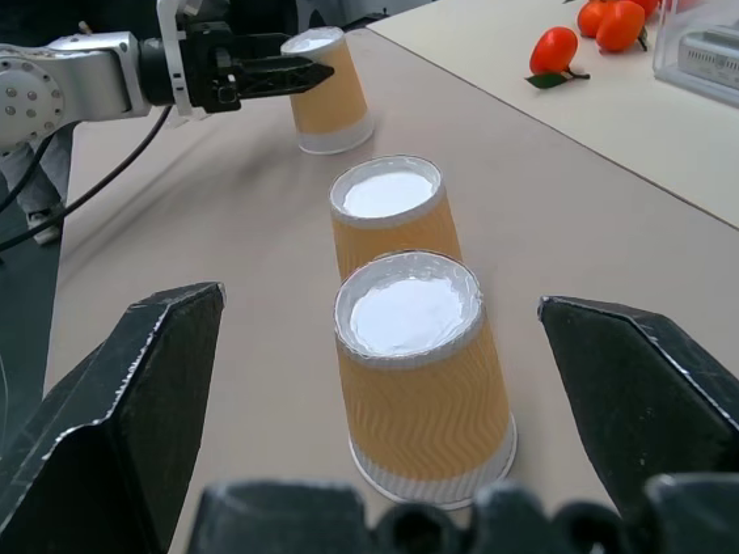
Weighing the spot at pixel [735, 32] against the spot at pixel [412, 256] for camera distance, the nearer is the spot at pixel [412, 256].
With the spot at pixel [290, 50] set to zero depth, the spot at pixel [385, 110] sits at 10 cm.
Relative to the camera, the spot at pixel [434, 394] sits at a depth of 17 cm.
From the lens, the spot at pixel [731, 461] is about 6 cm away.
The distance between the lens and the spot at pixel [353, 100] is 43 cm.
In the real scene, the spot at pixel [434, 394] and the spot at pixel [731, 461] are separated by 11 cm, point to point.
